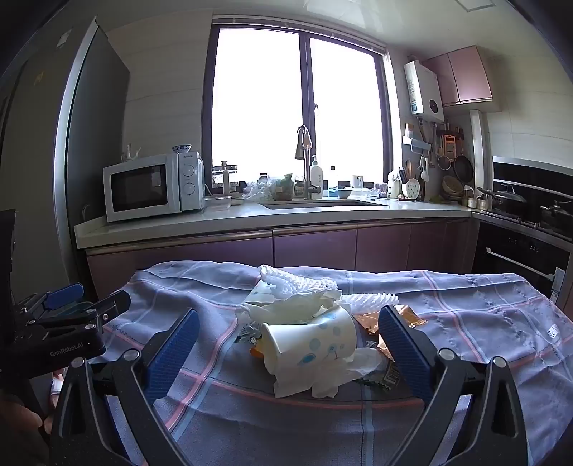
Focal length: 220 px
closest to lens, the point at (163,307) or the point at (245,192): The point at (163,307)
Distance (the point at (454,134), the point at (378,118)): 816 millimetres
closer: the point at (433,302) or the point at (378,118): The point at (433,302)
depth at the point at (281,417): 157 millimetres
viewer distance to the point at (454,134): 1422 millimetres
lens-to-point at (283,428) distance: 144 millimetres
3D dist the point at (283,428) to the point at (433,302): 317 millimetres
